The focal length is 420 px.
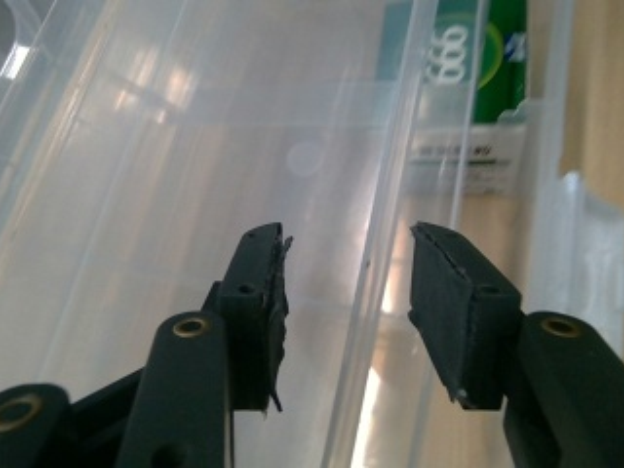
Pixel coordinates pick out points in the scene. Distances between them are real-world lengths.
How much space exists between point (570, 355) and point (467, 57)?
0.19 m

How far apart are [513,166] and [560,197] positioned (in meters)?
0.07

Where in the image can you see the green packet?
(478, 59)

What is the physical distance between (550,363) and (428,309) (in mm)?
36

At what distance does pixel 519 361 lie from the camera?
7.1 centimetres

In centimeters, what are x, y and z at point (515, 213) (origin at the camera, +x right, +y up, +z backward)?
(12.3, 1.2, -25.6)

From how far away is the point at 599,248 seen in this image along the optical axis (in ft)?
0.59

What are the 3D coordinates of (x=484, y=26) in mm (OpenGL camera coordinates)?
(88, 106, -216)

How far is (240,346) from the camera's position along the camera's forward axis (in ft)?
0.24

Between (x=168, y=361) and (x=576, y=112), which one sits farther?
(x=576, y=112)

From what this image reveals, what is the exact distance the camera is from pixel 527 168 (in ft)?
0.72

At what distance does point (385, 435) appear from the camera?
241mm

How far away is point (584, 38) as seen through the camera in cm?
27.8

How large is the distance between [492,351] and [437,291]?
0.71 inches

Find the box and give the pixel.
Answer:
(383, 242)

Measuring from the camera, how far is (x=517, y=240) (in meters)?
0.25

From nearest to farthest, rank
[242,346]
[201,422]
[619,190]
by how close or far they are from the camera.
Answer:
[201,422] → [242,346] → [619,190]

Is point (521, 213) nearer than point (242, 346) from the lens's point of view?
No

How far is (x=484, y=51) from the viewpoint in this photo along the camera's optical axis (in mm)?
212
